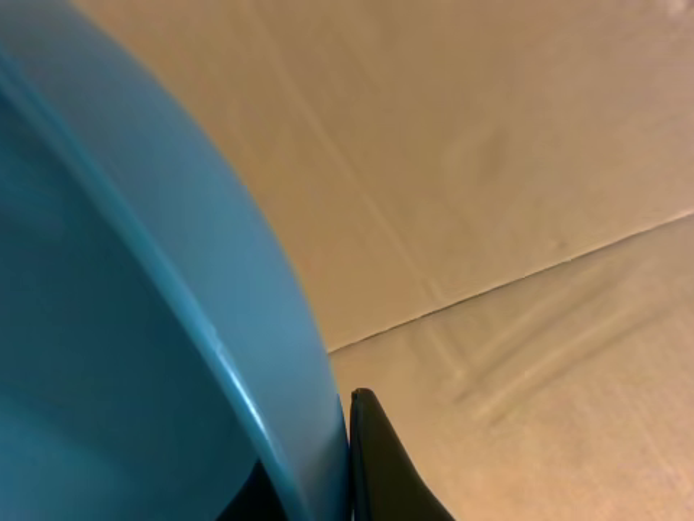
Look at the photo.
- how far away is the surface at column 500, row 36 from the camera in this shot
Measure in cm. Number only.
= 25
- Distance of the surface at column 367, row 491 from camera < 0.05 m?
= Nope
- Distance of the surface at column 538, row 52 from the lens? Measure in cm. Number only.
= 25
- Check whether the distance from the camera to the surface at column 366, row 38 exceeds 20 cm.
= Yep
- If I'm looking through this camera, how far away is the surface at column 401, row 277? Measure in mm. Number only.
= 350
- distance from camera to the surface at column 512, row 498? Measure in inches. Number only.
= 16
